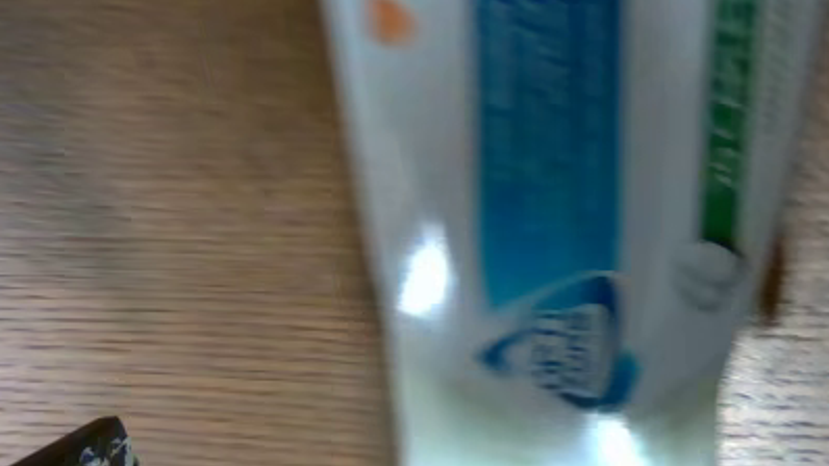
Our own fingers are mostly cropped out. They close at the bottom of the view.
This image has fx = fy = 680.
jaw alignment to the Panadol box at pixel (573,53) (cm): 1.1 right, 5.8 up
